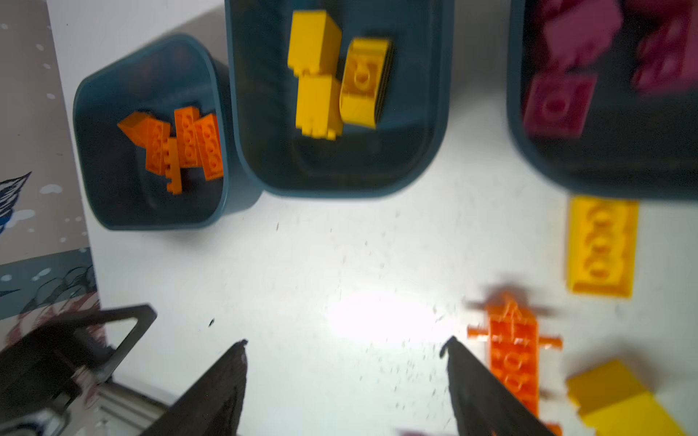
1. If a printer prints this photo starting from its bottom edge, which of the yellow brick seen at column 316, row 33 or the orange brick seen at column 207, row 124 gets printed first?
The orange brick
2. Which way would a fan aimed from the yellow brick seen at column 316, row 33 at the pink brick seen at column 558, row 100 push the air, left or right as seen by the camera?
Right
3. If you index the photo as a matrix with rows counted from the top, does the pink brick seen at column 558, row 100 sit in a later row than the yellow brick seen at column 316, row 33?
Yes
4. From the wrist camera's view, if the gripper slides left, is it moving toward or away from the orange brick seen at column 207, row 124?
Toward
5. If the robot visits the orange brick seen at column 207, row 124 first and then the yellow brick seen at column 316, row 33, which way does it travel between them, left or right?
Right
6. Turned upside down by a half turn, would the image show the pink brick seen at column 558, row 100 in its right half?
No
